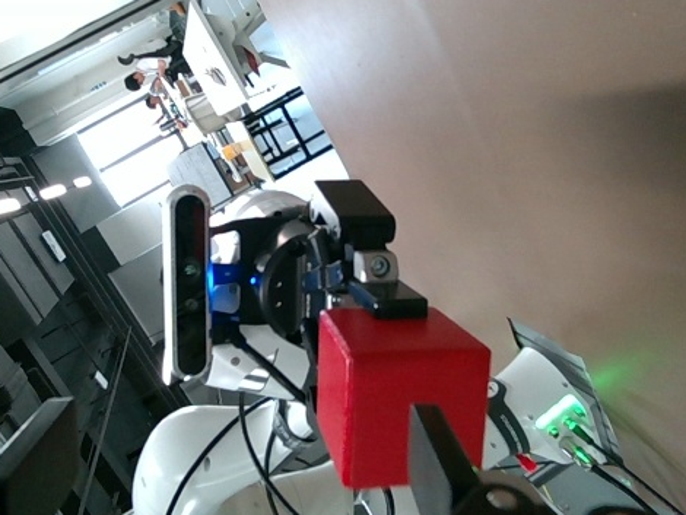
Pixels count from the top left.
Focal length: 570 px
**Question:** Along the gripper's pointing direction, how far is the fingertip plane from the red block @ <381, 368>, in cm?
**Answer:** 6.4 cm

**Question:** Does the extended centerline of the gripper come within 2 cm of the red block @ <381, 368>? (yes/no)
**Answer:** no

